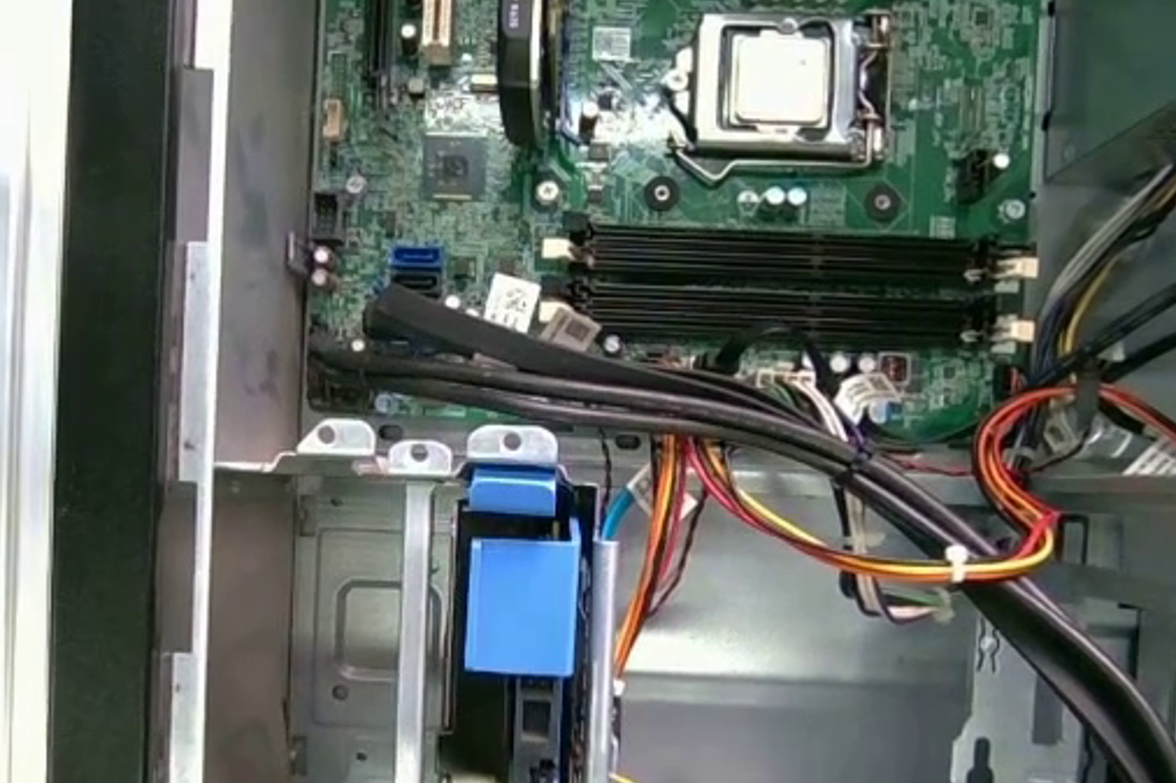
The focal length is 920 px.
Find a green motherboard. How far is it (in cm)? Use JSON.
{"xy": [419, 163], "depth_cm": 31.8}
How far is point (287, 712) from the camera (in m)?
0.329
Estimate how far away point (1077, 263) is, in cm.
30.8
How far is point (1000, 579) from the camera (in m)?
0.232
